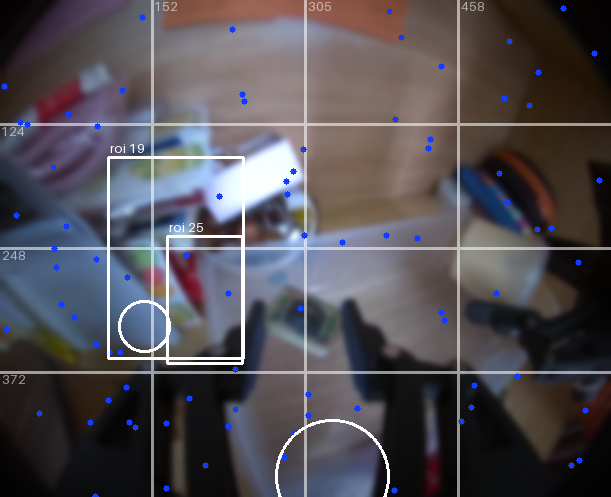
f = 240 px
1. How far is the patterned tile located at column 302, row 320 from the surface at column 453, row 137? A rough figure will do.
336 millimeters
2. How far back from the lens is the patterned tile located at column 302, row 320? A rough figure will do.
109 millimeters
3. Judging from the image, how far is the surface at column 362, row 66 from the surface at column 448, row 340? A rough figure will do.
283 millimeters
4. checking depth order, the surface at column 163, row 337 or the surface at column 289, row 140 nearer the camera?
the surface at column 163, row 337
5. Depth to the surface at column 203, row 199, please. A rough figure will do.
124 millimeters
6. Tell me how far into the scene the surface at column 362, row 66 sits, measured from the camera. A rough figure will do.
168 millimeters
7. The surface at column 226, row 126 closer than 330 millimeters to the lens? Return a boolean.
true
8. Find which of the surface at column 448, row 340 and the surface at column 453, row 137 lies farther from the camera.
the surface at column 453, row 137
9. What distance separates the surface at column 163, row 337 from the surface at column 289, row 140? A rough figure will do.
213 millimeters
